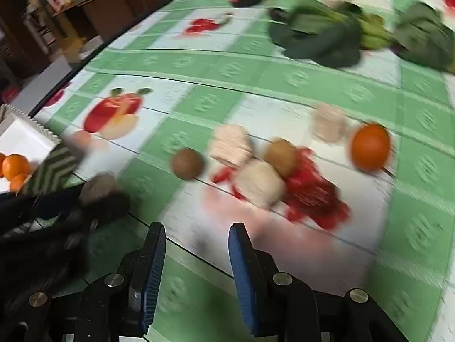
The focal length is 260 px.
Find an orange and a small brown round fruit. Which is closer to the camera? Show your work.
Orange: pixel (14, 166), depth ≈ 22.8 cm
Small brown round fruit: pixel (187, 164), depth ≈ 17.4 cm
Comparison: 17.4 < 22.8
Answer: small brown round fruit
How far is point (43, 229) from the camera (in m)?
0.110
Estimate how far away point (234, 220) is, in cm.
15.6
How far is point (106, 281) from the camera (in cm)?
7.6
